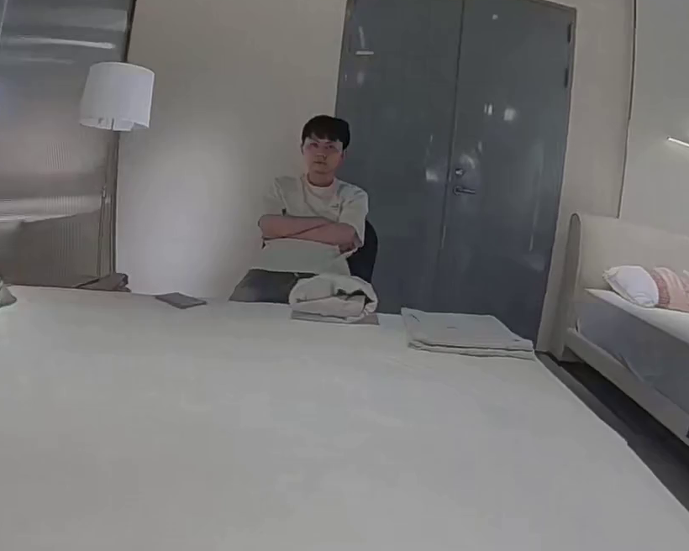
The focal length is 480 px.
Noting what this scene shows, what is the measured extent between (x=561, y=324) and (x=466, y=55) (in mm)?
1775

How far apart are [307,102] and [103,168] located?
1273 millimetres

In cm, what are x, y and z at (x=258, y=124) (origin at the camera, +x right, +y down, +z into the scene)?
(-51.2, -91.0, 277.1)

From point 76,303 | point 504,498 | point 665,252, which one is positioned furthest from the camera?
point 665,252

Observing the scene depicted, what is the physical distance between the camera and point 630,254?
8.512ft

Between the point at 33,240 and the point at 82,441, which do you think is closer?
the point at 82,441

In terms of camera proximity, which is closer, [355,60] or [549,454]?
[549,454]

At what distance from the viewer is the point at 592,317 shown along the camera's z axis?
2439 mm

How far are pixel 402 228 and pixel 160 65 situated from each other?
183.1cm

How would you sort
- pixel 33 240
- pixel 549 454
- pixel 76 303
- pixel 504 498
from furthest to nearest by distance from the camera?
pixel 33 240
pixel 76 303
pixel 549 454
pixel 504 498

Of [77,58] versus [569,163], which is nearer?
[77,58]

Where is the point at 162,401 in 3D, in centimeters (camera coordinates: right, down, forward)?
(-27.0, 17.8, 65.3)

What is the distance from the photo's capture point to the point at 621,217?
109.41 inches

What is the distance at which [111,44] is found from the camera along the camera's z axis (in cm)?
254.1

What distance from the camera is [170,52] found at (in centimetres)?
271.7

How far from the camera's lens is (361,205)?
194.0 centimetres

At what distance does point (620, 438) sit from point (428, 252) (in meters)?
2.281

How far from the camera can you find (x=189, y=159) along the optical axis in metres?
2.783

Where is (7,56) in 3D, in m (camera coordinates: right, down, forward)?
(-1.481, -1.038, 1.670)

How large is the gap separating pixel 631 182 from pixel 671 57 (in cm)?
100.8

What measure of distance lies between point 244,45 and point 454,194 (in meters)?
1.568

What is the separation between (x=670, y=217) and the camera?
2.747 metres

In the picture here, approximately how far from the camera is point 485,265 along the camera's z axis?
289.3 centimetres
